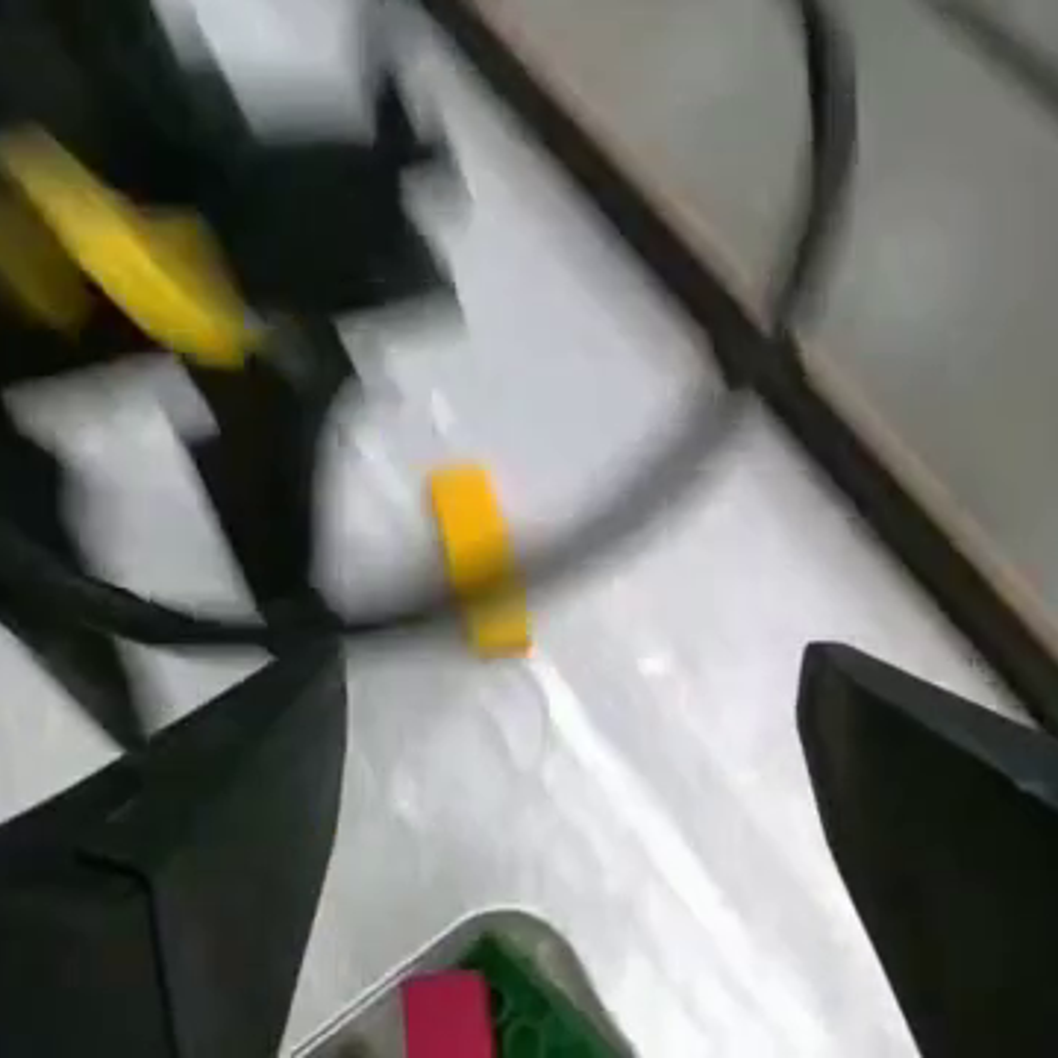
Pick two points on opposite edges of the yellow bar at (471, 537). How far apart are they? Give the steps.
Physical span ≈ 8.4 cm
Endpoints: (454, 466), (502, 657)
Span in the image = √((502 - 454)² + (657 - 466)²) = 197 px
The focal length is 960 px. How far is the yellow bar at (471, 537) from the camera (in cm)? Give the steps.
Distance = focal length · physical span / span in the image = 960 · 8.4 / 197 = 40.9 cm
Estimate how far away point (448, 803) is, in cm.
35.9
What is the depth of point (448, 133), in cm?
48.1
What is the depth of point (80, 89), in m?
0.181
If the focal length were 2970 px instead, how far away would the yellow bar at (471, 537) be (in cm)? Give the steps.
Distance = focal length · physical span / span in the image = 2970 · 8.4 / 197 = 126.6 cm
